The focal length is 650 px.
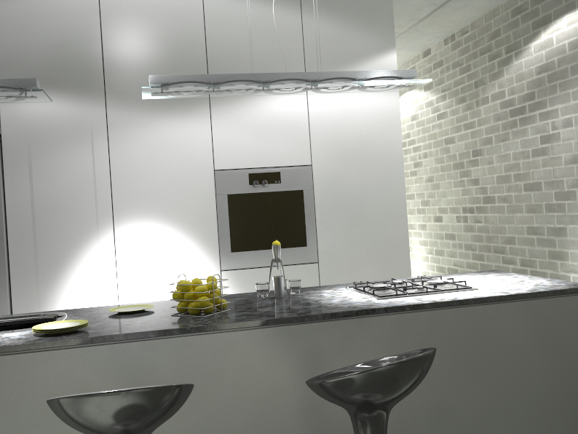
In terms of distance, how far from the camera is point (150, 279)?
14.4 feet

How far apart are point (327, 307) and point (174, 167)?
201cm

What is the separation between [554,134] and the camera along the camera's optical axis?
478 cm

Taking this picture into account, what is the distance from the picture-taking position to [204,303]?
110 inches

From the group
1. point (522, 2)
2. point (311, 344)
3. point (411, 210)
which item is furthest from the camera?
point (411, 210)

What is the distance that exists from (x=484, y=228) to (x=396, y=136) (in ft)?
5.40

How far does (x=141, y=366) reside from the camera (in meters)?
2.52

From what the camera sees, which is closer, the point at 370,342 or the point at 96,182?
the point at 370,342

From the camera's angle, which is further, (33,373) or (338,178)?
(338,178)

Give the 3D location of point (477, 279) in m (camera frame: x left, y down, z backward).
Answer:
(-1.00, 0.33, -3.44)

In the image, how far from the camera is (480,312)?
111 inches

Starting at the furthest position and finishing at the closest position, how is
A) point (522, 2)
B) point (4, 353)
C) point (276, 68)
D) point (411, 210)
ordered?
point (411, 210) > point (522, 2) > point (276, 68) > point (4, 353)

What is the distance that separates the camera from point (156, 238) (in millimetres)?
4389

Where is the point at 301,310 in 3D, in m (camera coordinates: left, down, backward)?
(-0.05, 0.40, -2.78)

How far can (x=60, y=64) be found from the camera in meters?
4.26

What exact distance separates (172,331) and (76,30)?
8.58 ft

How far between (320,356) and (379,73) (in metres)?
1.56

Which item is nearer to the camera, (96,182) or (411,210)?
(96,182)

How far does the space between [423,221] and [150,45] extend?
3903 millimetres

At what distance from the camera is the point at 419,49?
679 centimetres

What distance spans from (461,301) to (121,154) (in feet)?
8.37

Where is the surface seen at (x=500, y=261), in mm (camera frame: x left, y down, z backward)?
(-1842, 383, -5648)

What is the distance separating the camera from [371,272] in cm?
471
